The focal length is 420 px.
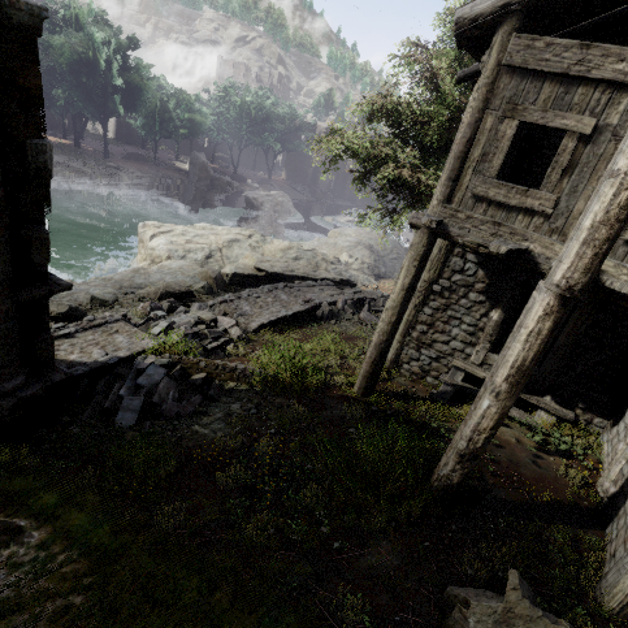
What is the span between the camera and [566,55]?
6.15m

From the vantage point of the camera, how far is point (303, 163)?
234 feet

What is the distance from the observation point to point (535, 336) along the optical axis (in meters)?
4.84

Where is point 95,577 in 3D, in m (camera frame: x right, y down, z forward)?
(-2.22, 2.69, 4.19)

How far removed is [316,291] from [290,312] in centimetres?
340

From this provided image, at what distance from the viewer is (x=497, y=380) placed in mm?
5192

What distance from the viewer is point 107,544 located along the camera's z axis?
461 cm

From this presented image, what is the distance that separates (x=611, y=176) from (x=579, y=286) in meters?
1.14

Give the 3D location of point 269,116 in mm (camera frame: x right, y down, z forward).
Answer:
(-5860, -26317, 56599)

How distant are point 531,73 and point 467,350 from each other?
5.84 metres

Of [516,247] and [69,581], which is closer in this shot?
[69,581]

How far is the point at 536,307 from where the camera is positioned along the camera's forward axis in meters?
4.82

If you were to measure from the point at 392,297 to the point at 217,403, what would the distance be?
4.14 m

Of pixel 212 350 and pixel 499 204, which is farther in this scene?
pixel 212 350

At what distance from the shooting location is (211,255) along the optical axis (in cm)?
2050

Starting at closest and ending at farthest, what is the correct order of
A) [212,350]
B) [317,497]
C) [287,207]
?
1. [317,497]
2. [212,350]
3. [287,207]

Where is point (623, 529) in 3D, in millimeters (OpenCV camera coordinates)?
(4174, 2913, 5441)

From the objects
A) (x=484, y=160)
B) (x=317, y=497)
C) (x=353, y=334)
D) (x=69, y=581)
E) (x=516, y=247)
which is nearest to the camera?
(x=69, y=581)

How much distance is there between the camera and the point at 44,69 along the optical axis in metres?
38.5

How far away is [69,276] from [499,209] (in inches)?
814

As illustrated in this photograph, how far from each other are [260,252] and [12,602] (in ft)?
62.4

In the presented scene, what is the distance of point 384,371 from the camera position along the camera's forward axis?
11.0 m

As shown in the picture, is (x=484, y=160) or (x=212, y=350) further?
(x=212, y=350)
